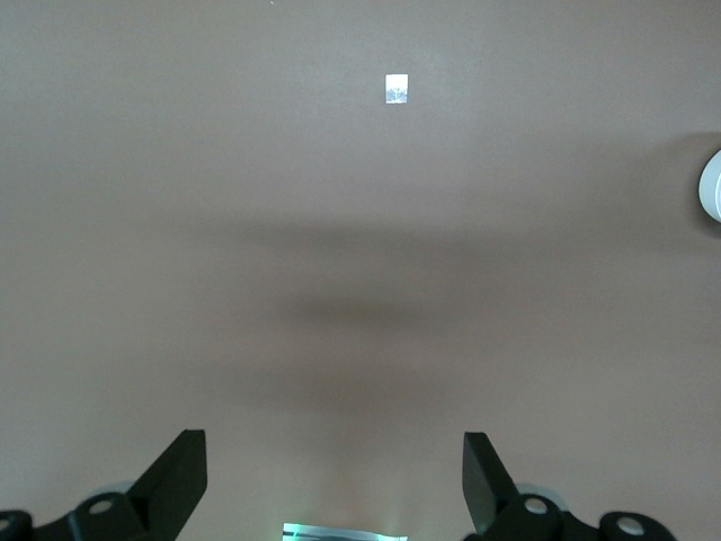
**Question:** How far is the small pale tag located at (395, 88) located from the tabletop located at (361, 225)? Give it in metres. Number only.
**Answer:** 0.162

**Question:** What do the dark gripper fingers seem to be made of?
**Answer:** They look like black plastic or dark-coated metal, with lighter round fasteners.

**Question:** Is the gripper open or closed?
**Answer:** The gripper is open, with a wide gap between its two fingers.

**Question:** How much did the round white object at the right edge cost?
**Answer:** The photo doesn't show its price, so I can't tell.

